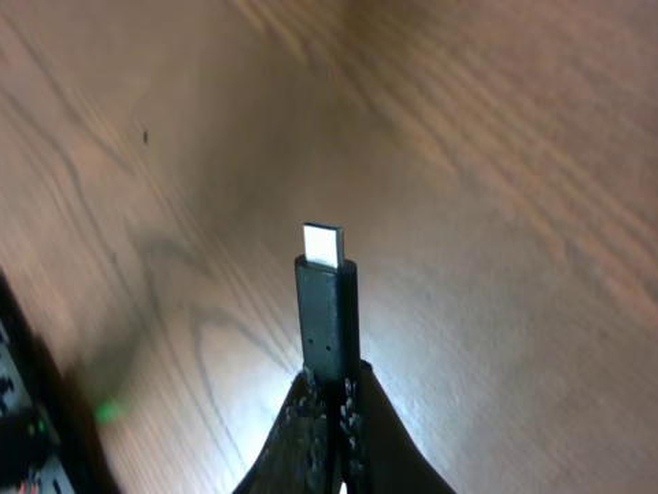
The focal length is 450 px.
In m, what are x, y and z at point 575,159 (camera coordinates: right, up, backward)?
(0.152, 0.054, -0.275)

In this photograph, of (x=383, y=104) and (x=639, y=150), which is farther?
(x=383, y=104)

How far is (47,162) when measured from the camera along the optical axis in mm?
490

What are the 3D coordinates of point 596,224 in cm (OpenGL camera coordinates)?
(15.9, 1.3, -26.4)

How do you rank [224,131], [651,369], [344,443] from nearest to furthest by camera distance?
[344,443], [651,369], [224,131]

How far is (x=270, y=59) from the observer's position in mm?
385

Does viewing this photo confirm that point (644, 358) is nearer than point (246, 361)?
Yes

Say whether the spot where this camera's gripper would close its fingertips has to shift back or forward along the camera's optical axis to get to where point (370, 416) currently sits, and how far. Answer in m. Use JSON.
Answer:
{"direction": "back", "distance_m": 0.021}

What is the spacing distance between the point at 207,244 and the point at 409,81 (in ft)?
0.685

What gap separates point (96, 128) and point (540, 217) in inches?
17.15

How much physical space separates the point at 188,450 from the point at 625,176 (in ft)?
1.193

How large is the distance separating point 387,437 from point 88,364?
42.4 centimetres

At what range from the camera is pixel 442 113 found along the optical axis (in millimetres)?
314

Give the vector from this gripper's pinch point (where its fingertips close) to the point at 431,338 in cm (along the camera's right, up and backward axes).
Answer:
(6.8, -2.5, -19.8)

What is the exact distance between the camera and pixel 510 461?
10.32 inches

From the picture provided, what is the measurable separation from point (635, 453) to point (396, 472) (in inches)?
9.79

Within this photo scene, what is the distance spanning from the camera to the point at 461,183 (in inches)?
11.85

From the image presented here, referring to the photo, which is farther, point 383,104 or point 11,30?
point 11,30

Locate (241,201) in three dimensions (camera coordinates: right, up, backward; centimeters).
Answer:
(-7.3, 3.9, -37.3)

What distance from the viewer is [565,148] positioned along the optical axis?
278 millimetres

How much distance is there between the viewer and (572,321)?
262 millimetres

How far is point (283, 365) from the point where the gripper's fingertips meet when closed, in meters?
0.245

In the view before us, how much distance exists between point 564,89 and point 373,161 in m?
0.131

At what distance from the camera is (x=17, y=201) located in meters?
0.501

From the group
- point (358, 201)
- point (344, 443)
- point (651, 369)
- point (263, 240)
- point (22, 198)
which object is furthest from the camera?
point (22, 198)

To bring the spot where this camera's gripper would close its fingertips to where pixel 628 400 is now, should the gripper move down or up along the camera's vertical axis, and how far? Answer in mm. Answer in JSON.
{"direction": "down", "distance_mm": 49}

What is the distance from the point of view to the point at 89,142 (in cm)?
46.5
